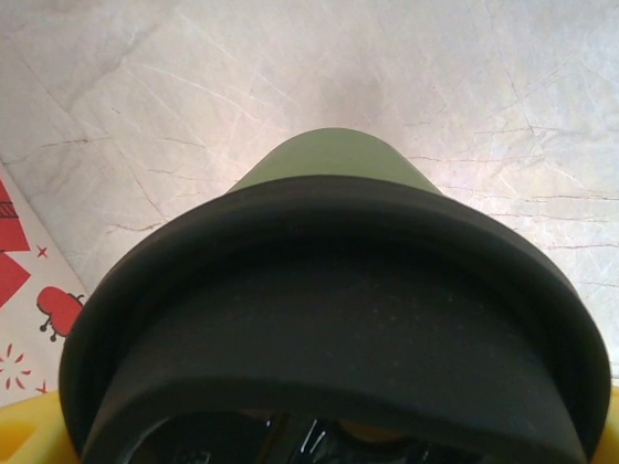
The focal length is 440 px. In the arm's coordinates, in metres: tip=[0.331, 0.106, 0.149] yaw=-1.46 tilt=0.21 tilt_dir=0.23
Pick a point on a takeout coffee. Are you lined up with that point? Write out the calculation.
Takeout coffee: pixel (331, 287)
Where the gripper would land: (337, 235)
Offset right in the image ≈ 0.001 m
Offset up in the image ≈ 0.036 m (measured in the arm's xy plane; from this camera angle, the point appears below the landing spot)
Image right, in the arm's axes = (cos(yaw), sin(yaw)) = (cos(-1.46), sin(-1.46)) = (0.111, -0.994)
Image up, in the arm's axes = (-sin(yaw), cos(yaw)) = (0.994, 0.111)
Move = offset right × image right + offset up × image up = 0.001 × (0.111, -0.994) + 0.036 × (0.994, 0.111) = (0.036, 0.003) m
New position = tip + move = (0.331, 0.106) + (0.036, 0.003) = (0.367, 0.109) m
Distance to move = √(0.036² + 0.003²) = 0.036 m
Lined up (within 0.02 m)? 0.036 ≥ 0.02, so no
